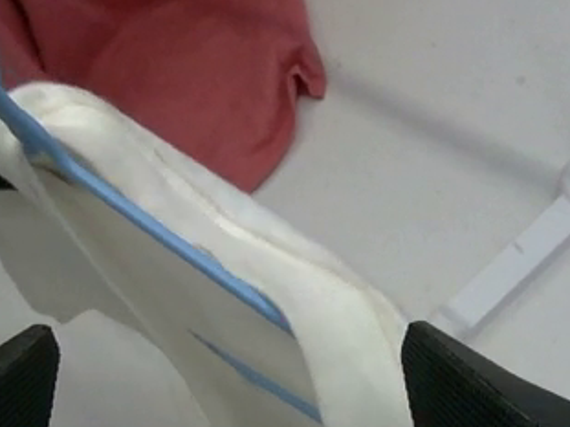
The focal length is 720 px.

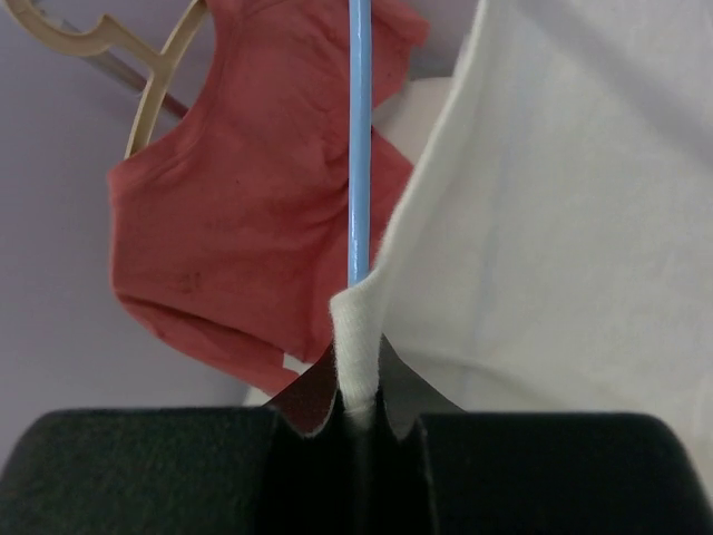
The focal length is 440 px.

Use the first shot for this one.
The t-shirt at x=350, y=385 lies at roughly 6.9 inches from the camera.
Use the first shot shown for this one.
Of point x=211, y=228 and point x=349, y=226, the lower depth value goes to point x=211, y=228.
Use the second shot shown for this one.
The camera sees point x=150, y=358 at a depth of 23.8 inches.
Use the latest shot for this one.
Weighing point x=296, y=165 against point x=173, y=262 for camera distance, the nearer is point x=173, y=262.
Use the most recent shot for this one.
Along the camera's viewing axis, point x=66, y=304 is 19.9 inches out.
